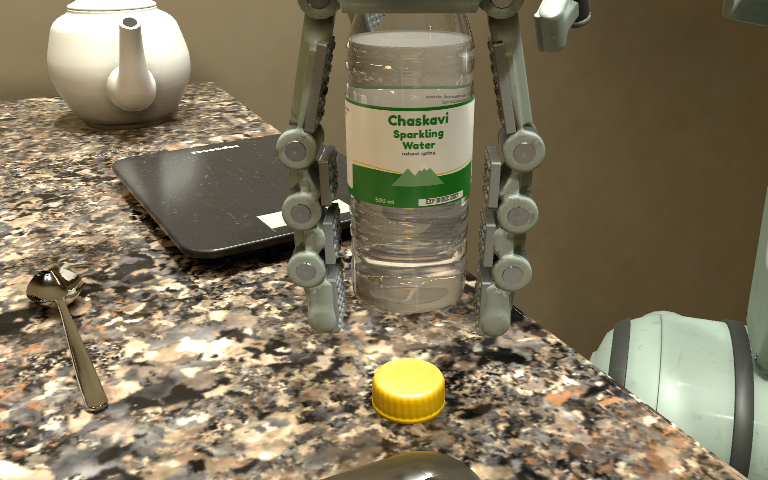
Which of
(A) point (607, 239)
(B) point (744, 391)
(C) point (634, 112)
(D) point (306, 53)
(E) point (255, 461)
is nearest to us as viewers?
(D) point (306, 53)

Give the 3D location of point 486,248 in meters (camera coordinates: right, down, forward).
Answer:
(0.038, 0.003, 0.272)

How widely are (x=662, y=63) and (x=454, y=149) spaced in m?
1.145

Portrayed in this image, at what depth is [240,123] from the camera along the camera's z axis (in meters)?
0.764

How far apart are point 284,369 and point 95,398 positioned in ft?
0.271

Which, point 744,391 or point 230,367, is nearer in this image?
point 230,367

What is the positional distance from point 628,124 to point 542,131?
20.0 cm

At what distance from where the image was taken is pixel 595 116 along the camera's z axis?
52.09 inches

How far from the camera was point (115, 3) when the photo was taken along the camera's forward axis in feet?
2.314

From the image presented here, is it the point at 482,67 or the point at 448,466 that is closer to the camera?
the point at 448,466

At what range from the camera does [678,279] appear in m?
1.592

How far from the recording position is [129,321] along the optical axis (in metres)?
0.380

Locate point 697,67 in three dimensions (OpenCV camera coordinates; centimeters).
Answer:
(60.1, -33.1, 139.0)

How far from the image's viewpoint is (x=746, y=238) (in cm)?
164.5

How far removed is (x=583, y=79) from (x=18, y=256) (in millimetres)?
1051

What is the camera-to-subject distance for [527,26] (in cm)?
119.2

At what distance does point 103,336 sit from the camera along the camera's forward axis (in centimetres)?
36.7

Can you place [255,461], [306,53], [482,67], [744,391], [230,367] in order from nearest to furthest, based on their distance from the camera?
1. [306,53]
2. [255,461]
3. [230,367]
4. [744,391]
5. [482,67]

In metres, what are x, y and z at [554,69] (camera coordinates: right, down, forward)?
(0.293, -0.293, 1.246)

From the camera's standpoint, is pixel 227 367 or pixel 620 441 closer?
pixel 620 441

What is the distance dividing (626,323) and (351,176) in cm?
60.5

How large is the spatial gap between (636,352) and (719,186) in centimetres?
88.3

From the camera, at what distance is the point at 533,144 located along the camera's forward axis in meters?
0.254
